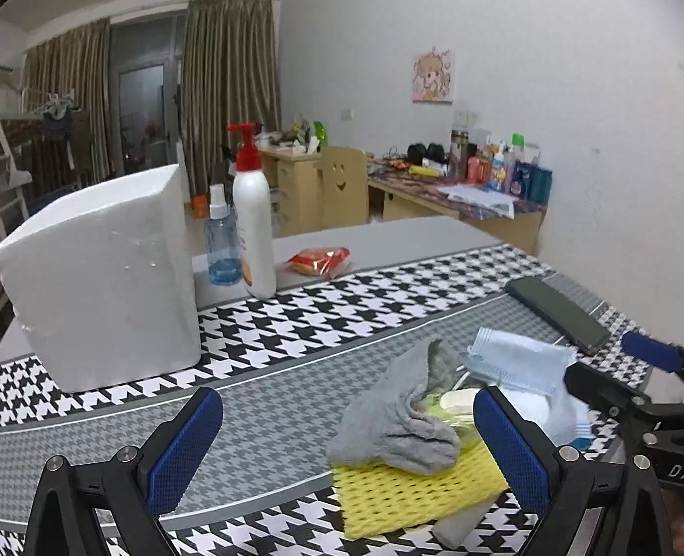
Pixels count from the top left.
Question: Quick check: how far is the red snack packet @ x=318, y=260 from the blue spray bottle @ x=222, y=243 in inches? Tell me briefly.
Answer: Around 5.0 inches.

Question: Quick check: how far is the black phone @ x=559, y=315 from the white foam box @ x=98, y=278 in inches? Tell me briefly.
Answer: Around 18.8 inches.

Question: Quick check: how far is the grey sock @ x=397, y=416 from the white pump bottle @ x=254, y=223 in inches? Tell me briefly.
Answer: Around 9.4 inches.

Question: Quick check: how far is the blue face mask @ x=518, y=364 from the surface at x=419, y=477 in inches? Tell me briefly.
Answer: Around 4.9 inches.

